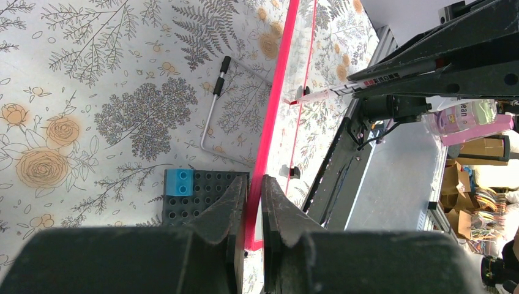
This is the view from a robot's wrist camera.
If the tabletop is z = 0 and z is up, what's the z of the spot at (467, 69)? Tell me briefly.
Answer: Measured up from the tabletop, the spot at (467, 69) is at 29.1 cm.
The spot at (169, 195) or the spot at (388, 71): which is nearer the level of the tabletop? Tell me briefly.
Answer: Of the spot at (169, 195) and the spot at (388, 71), the spot at (169, 195) is lower.
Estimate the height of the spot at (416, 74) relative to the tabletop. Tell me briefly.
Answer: The spot at (416, 74) is 25.8 cm above the tabletop.
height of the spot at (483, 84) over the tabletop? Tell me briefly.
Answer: The spot at (483, 84) is 29.8 cm above the tabletop.
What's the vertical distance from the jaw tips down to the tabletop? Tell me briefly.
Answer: The tool tip's height over the tabletop is 21.6 cm.
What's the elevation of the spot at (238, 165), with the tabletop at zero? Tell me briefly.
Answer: The spot at (238, 165) is 0.0 cm above the tabletop.
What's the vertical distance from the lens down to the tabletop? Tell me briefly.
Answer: The lens's height over the tabletop is 33.4 cm.
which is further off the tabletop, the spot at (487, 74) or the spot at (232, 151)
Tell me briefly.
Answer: The one that's higher is the spot at (487, 74).
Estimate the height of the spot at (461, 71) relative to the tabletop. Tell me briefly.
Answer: Relative to the tabletop, the height of the spot at (461, 71) is 28.7 cm.
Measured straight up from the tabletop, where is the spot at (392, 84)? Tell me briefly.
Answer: The spot at (392, 84) is 24.0 cm above the tabletop.
